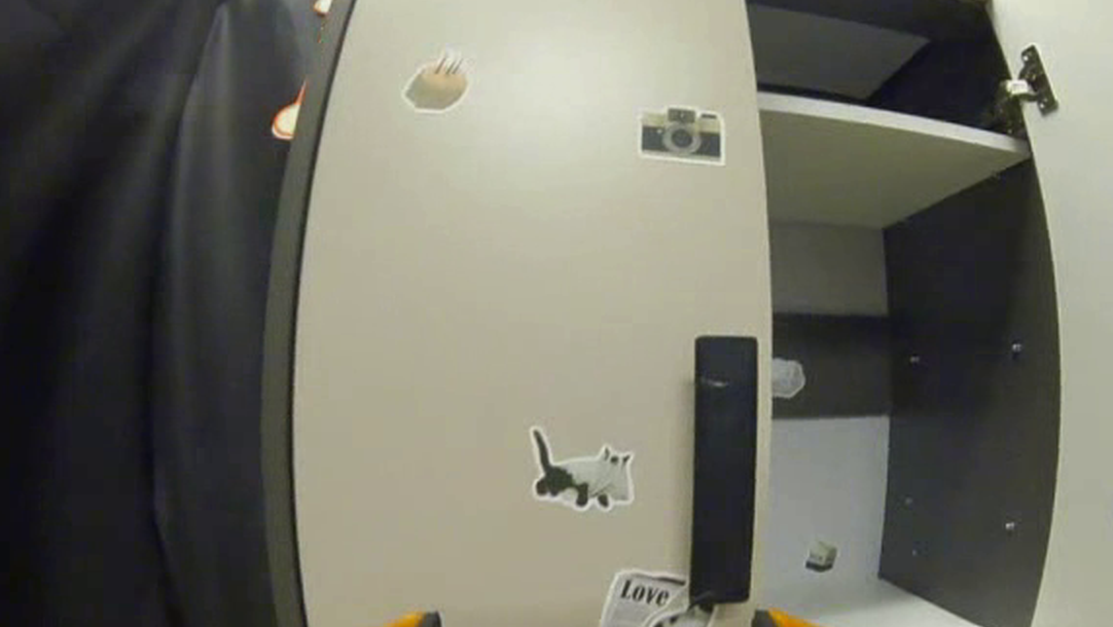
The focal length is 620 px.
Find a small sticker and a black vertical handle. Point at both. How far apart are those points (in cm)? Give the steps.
Small sticker: at (588, 481), depth ≈ 30.2 cm
Black vertical handle: at (726, 351), depth ≈ 27.5 cm
Gap across the image ≈ 9.7 cm
Depth gap = 30.2 - 27.5 = 2.7 cm
Straight-line distance = √(gap across the image² + depth gap²) = √(9.7² + 2.7²) = 10.1 cm
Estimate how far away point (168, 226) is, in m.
0.710
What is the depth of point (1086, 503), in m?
0.310
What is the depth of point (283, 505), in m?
0.290
